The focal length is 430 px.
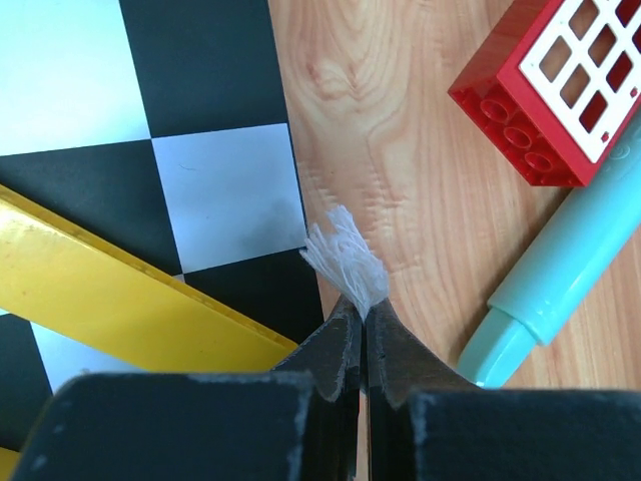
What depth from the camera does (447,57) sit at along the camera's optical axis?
0.176 meters

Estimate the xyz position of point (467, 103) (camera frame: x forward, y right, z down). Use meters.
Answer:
(0.176, 0.062, -0.058)

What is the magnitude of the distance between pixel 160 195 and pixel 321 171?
5.7 centimetres

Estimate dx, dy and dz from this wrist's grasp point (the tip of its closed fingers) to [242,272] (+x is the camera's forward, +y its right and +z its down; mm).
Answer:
(6, -42, -8)

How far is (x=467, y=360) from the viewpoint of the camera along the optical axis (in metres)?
0.180

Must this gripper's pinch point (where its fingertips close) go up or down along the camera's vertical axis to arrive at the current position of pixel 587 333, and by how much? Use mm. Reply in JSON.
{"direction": "down", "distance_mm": 32}

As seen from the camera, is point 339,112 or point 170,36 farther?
point 339,112

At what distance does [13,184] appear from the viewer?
132 millimetres

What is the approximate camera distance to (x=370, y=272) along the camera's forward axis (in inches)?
5.01

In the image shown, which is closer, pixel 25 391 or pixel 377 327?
pixel 377 327

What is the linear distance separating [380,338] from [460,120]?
0.122 metres

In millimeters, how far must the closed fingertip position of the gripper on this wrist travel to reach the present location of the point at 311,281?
23

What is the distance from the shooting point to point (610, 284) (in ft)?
0.729

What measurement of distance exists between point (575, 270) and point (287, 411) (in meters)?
0.179

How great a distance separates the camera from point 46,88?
5.16 inches

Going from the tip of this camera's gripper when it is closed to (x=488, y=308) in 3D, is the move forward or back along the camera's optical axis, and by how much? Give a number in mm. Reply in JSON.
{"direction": "forward", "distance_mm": 49}

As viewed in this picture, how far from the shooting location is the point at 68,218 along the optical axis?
13.7cm

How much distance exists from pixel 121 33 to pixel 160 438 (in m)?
0.135

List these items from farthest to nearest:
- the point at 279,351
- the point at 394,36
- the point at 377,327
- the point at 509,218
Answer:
the point at 509,218 > the point at 394,36 > the point at 279,351 > the point at 377,327

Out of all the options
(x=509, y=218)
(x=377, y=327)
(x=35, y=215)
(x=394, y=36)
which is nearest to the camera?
(x=377, y=327)

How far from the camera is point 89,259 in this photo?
0.128 meters

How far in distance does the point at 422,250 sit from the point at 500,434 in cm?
15.6

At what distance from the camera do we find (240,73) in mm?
147

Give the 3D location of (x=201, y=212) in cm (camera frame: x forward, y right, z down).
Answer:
(14.7, -3.8, -0.9)

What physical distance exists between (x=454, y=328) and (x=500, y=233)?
0.161 ft

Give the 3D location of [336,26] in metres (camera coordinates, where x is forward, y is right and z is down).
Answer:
(0.161, 0.006, -0.080)

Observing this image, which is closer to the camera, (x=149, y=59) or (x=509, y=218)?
(x=149, y=59)
